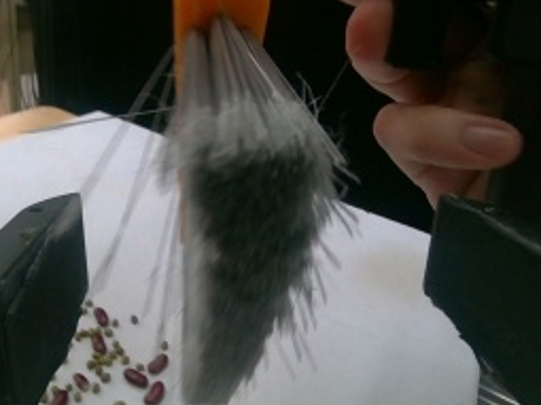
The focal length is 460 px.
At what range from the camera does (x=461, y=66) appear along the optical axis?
15.5 centimetres

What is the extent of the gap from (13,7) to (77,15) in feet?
1.666

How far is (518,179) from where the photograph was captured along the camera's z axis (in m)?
0.144

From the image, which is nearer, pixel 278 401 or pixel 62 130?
pixel 278 401

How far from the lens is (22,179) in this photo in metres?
0.422

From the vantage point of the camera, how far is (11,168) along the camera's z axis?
0.436 metres

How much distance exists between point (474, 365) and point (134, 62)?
1.065 metres

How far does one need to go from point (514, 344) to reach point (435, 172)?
86mm

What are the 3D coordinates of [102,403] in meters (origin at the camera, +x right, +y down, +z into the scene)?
(-0.092, 0.111, 0.240)

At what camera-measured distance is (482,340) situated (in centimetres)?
8.6

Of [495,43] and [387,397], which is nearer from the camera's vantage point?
[495,43]

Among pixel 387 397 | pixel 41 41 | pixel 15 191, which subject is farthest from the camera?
pixel 41 41

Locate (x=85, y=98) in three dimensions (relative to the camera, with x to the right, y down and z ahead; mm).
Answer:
(-555, -313, 1329)

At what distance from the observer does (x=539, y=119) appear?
0.452 feet

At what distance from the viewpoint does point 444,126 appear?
139 mm

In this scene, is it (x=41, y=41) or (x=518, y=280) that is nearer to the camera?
(x=518, y=280)

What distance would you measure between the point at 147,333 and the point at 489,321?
0.247m

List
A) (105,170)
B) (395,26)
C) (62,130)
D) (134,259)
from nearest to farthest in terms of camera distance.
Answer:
(395,26)
(134,259)
(105,170)
(62,130)

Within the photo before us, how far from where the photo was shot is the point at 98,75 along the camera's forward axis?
4.127 feet

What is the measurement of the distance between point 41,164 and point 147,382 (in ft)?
0.981

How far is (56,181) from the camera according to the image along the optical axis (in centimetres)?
43.3

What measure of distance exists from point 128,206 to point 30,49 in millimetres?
1575

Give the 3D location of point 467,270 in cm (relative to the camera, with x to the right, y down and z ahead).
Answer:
(3.6, 1.3, 9.0)
